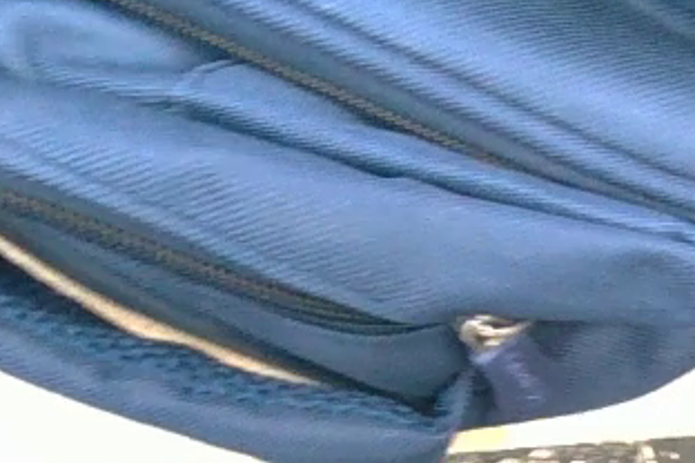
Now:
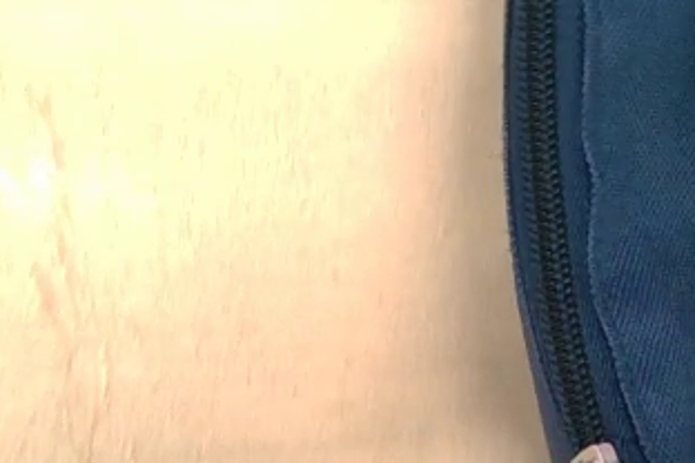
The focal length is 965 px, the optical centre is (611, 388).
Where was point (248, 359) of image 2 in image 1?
out of view
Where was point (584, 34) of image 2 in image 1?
out of view
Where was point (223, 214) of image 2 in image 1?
out of view
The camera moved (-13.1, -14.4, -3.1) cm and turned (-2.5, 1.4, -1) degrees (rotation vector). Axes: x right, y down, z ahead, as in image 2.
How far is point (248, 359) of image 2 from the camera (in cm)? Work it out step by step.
Same point in image 1: out of view, so can't triangulate
Depth ≈ 19.4 cm
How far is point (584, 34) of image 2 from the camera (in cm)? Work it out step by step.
Same point in image 1: out of view, so can't triangulate
Depth ≈ 17.6 cm
